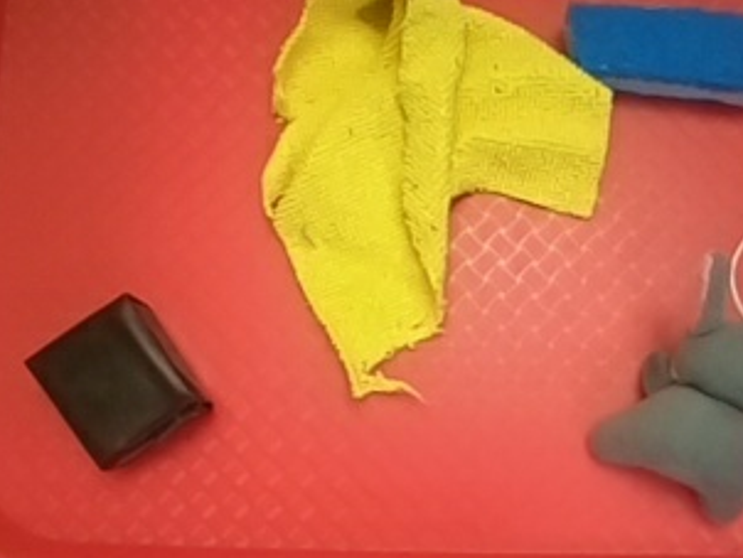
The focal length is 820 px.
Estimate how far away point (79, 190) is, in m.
0.290
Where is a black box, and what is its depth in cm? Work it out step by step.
Pixel: (119, 379)
Opposite edges: (79, 322), (156, 444)
Size in pixels = √((156 − 79)² + (444 − 322)²) = 144 px
Real size ≈ 4.9 cm
Depth = focal length × real size / size in pixels = 820 × 4.9 / 144 = 27.9 cm
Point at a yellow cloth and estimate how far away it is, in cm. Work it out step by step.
Pixel: (404, 146)
Opposite edges: (318, 318), (496, 18)
Size in pixels = √((496 − 318)² + (318 − 18)²) = 349 px
Real size ≈ 12.0 cm
Depth = focal length × real size / size in pixels = 820 × 12.0 / 349 = 28.2 cm
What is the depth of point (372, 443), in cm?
28.7
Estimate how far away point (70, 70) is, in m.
0.293
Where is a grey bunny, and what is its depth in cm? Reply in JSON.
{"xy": [719, 409], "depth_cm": 26.3}
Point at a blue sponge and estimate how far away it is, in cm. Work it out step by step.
Pixel: (667, 55)
Opposite edges: (662, 98), (673, 7)
Size in pixels = √((673 − 662)² + (98 − 7)²) = 92 px
Real size ≈ 3.1 cm
Depth = focal length × real size / size in pixels = 820 × 3.1 / 92 = 27.6 cm
